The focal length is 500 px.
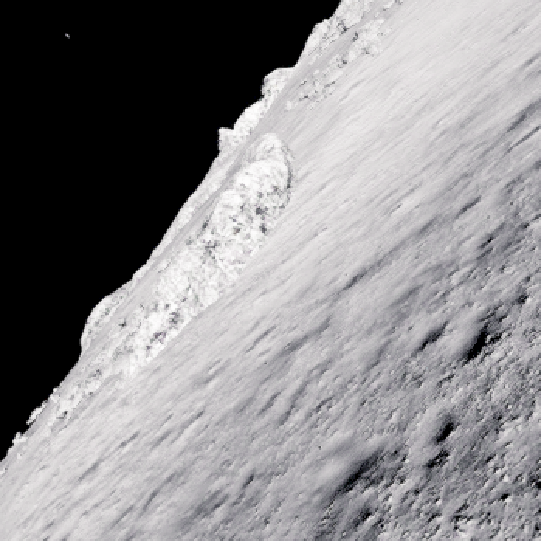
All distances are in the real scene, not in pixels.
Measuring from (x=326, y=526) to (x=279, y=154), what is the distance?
20259mm

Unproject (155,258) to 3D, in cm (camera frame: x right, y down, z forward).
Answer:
(-873, -92, 3861)

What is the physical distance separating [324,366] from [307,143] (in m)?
19.4

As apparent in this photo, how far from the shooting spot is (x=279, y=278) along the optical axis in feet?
55.1

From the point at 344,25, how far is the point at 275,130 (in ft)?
48.7

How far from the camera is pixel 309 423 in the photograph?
27.3 feet

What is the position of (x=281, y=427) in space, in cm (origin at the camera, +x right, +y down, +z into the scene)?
(21, 289, 906)

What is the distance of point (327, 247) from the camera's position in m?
15.6

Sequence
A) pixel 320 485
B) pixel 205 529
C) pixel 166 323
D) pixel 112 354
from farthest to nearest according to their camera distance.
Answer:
pixel 112 354 → pixel 166 323 → pixel 205 529 → pixel 320 485

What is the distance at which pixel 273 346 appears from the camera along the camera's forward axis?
1279 centimetres

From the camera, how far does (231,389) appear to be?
12.7 meters

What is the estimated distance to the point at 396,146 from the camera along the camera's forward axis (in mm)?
18415

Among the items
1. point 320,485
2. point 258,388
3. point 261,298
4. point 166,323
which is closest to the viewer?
point 320,485

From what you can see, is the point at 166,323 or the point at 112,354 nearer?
the point at 166,323

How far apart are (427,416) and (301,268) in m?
10.1

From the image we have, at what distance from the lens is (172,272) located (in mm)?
21157

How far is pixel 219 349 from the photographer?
629 inches

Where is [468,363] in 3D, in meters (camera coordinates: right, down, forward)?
(2.55, 1.19, 6.20)

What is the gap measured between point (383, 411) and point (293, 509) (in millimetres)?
1821

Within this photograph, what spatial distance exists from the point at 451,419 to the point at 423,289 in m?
3.56

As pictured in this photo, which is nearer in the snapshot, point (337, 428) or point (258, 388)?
point (337, 428)

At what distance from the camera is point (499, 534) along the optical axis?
4.02 metres

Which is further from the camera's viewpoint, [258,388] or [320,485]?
[258,388]
